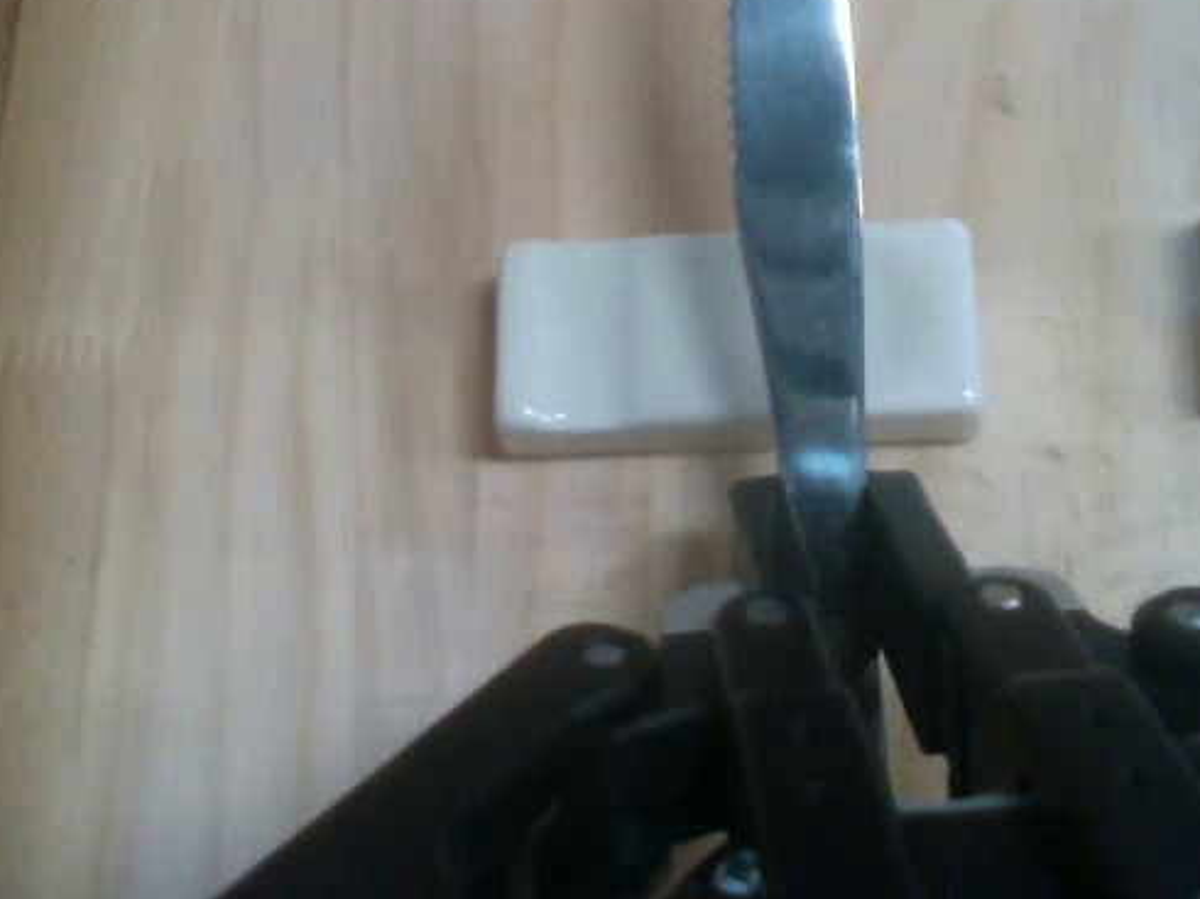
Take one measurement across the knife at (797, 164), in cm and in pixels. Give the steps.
Actual size ~ 1.4 cm
Endpoints: (736, 167), (859, 161)
Size in the image = sqrt((859 - 736)**2 + (167 - 161)**2) = 123 px
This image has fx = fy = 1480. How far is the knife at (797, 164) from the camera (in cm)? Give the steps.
Distance = focal length * actual size / size in the image = 1480 * 1.4 / 123 = 16.8 cm
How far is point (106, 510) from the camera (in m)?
0.24
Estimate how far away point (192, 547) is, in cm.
23.7
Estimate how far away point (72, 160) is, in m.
0.26
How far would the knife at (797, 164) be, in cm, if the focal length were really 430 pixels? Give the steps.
Distance = focal length * actual size / size in the image = 430 * 1.4 / 123 = 4.9 cm
